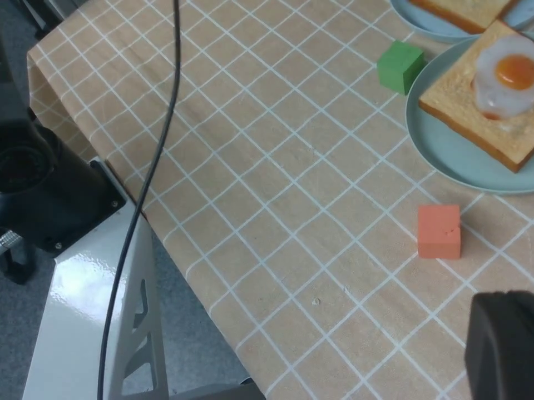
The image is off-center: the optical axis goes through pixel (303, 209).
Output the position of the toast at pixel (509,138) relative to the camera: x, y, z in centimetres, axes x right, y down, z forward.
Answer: (18.6, -6.5, 46.0)
